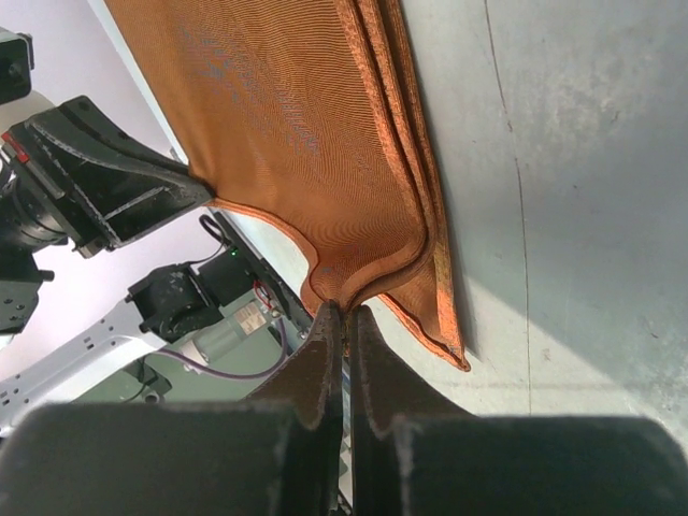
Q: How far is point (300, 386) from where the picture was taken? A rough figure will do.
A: 8 cm.
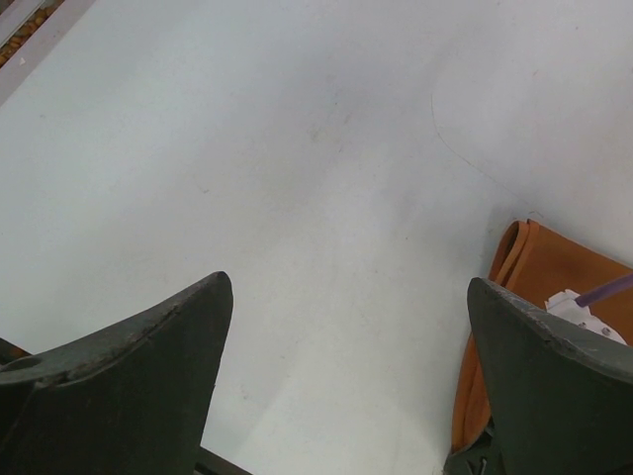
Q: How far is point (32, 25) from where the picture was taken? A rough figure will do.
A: 30 cm.
